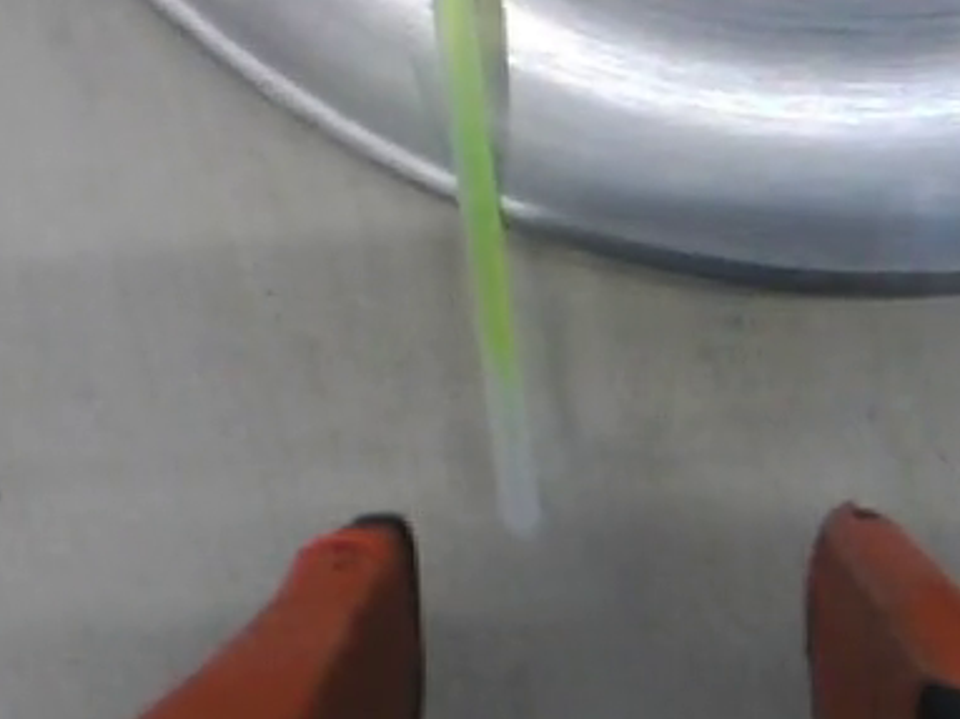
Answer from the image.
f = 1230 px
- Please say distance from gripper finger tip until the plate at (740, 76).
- 2.4 in
